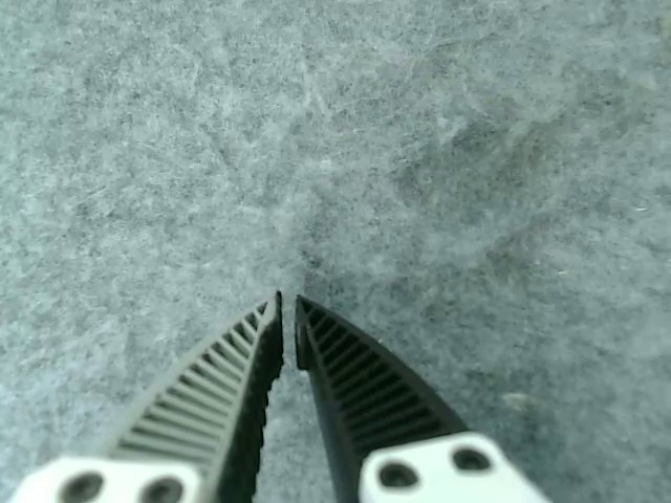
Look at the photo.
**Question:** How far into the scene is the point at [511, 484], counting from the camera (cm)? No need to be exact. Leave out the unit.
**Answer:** 7

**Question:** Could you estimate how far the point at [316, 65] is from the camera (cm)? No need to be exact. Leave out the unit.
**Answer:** 18

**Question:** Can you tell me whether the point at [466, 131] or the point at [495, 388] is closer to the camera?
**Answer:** point at [495, 388]

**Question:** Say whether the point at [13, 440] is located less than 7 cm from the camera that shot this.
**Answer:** nope

